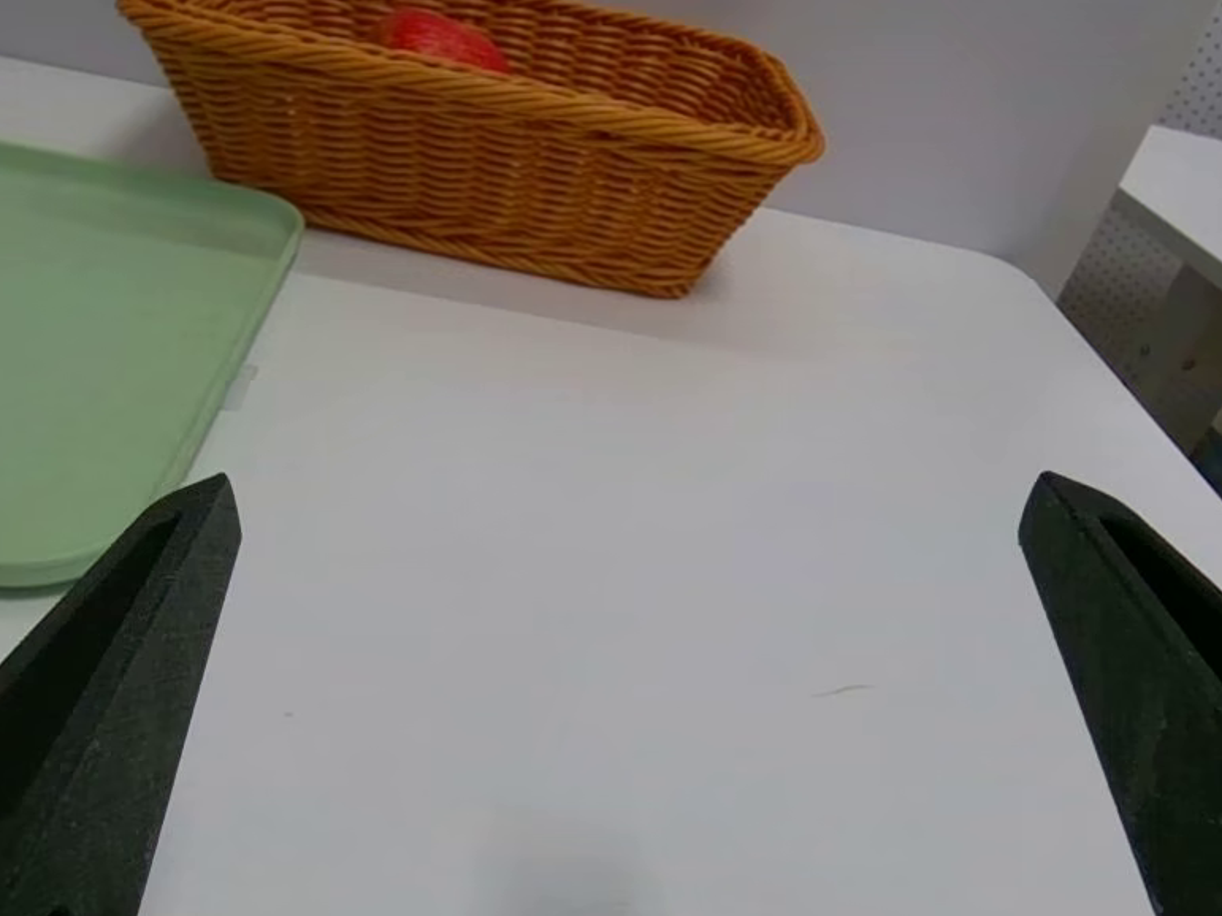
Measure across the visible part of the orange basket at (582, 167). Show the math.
True size ≈ 25.0 cm
Edge pixels: (156, 56), (776, 182)
Size in pixels = √((776 - 156)² + (182 - 56)²) = 633 px
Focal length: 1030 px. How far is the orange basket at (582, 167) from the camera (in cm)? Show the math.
Depth = focal length · true size / size in pixels = 1030 · 25.0 / 633 = 40.7 cm
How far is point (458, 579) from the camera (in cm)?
29.5
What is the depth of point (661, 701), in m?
0.27
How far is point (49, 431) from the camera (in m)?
0.31
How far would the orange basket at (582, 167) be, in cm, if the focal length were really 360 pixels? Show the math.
Depth = focal length · true size / size in pixels = 360 · 25.0 / 633 = 14.2 cm
